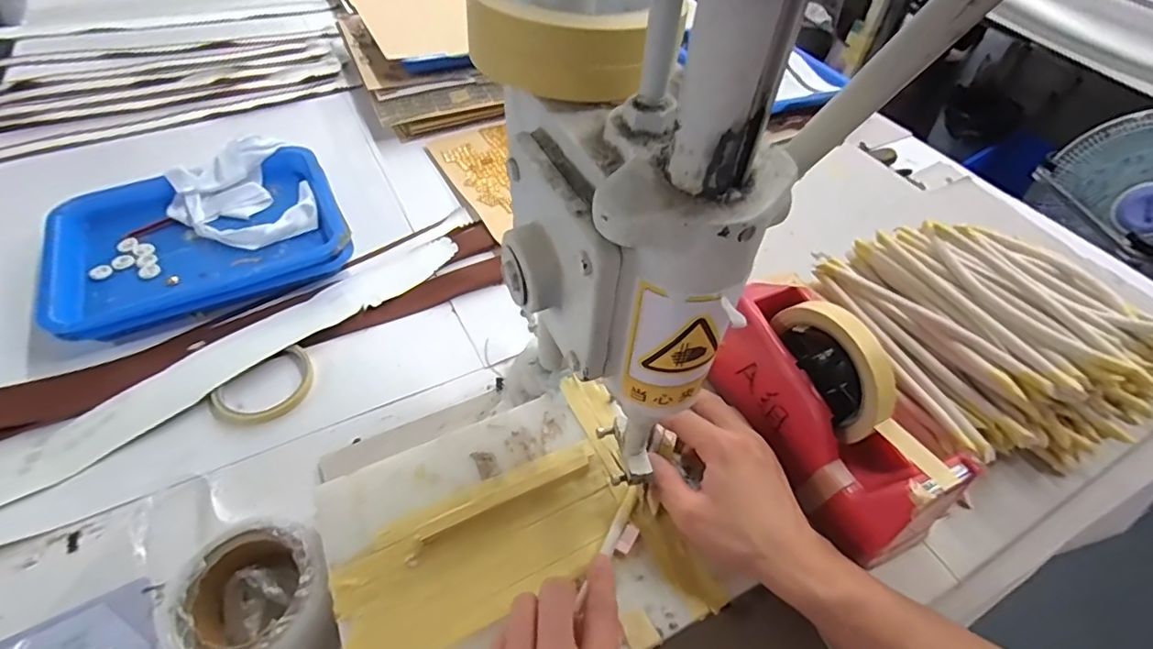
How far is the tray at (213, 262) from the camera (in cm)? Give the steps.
Endpoints: (34, 309), (346, 220)
Physical size ≈ 36.4 cm
Size in the image = sqrt((346 - 34)^2 + (309 - 220)^2) = 324 px
Focal length ≈ 540 px
Depth = focal length * physical size / size in the image = 540 * 36.4 / 324 = 60.7 cm
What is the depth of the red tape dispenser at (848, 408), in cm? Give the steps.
Endpoints: (739, 299), (928, 532)
Physical size ≈ 21.7 cm
Size in the image = sqrt((928 - 739)^2 + (532 - 299)^2) = 300 px
Depth = focal length * physical size / size in the image = 540 * 21.7 / 300 = 39.1 cm
